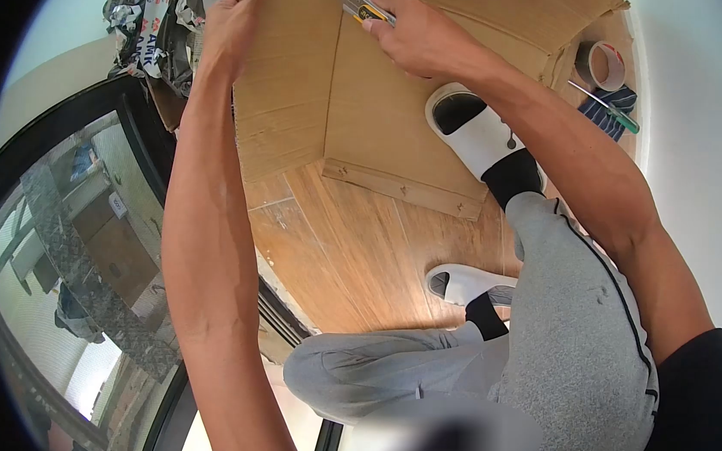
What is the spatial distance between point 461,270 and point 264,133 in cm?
46.2

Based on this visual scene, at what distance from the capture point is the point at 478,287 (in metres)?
0.52

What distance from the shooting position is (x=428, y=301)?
66.9 centimetres

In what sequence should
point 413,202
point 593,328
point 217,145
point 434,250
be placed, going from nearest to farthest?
point 593,328, point 217,145, point 413,202, point 434,250

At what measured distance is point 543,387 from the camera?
93 mm

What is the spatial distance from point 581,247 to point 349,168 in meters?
0.39

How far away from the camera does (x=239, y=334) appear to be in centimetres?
17.5

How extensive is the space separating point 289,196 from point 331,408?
422 millimetres

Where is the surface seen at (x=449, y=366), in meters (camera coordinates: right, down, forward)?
(0.131, 0.219, 0.349)

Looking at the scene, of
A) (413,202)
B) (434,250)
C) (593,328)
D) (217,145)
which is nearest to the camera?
(593,328)

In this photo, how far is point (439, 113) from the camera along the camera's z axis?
14.06 inches

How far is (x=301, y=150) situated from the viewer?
16.84 inches

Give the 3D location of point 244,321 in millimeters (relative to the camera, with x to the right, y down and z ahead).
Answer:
(-93, 75, 184)

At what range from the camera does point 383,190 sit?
478 mm

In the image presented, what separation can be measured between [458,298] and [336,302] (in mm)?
359

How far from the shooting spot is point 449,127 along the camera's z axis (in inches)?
13.98

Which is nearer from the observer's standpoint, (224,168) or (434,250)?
(224,168)

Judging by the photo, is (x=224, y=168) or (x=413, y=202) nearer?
(x=224, y=168)

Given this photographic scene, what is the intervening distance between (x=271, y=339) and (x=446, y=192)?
132.4cm

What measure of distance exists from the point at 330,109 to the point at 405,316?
582 millimetres

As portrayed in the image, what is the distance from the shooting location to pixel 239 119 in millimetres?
317

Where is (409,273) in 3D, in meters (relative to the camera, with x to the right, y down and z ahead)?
(0.114, 0.114, 0.617)
